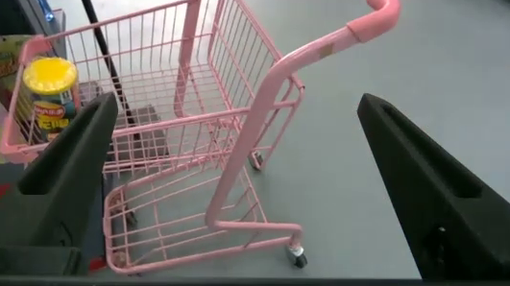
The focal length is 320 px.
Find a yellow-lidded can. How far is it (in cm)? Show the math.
Position in the image: (50, 74)
Edges: (34, 102), (76, 90)
Apparent size = √((76 - 34)² + (102 - 90)²) = 44 px
Real size ≈ 5.8 cm
Distance from the camera = focal length × real size / apparent size = 320 × 5.8 / 44 = 42.2 cm
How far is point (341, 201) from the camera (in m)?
1.21
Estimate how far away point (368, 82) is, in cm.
161.9
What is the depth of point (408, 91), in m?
1.59
